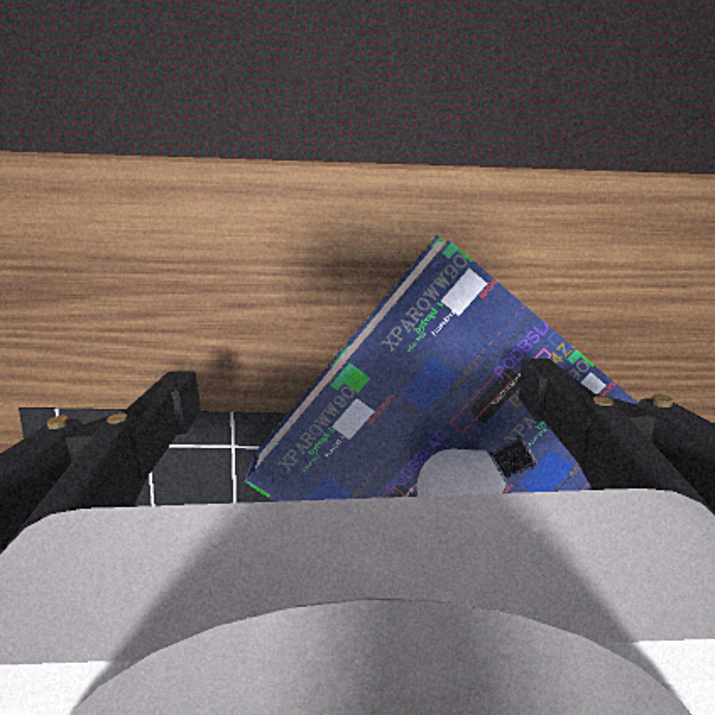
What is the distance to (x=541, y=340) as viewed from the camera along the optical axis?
18.5 centimetres

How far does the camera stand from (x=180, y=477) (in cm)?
22.5

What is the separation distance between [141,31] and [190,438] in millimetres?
879

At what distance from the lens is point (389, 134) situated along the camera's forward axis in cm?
85.6

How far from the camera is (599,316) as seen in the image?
0.683 feet

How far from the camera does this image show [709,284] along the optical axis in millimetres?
205

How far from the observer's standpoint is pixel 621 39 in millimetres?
817

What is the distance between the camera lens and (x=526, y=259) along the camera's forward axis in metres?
0.20

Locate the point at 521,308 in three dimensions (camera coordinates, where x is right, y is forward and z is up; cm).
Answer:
(6.3, 18.0, 1.9)

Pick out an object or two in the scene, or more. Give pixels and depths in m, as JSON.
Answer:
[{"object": "bulb", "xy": [474, 470], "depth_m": 0.176}]

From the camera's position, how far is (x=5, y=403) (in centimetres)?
21.2

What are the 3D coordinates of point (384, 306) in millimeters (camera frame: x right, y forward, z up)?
(12, 199, 22)
